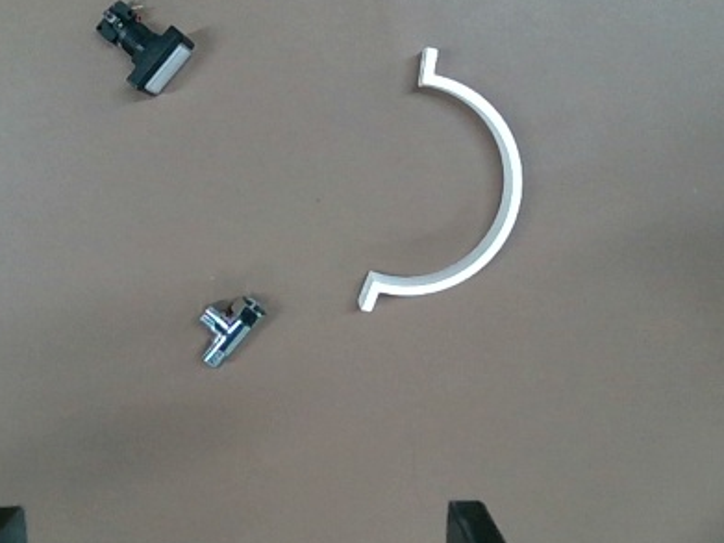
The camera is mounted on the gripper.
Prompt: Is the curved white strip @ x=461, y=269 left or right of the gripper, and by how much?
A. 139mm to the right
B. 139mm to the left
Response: A. 139mm to the right

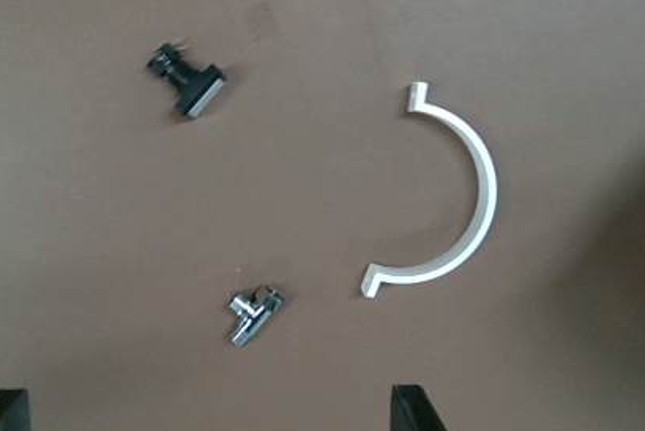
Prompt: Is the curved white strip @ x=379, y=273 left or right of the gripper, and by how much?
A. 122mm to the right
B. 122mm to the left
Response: A. 122mm to the right

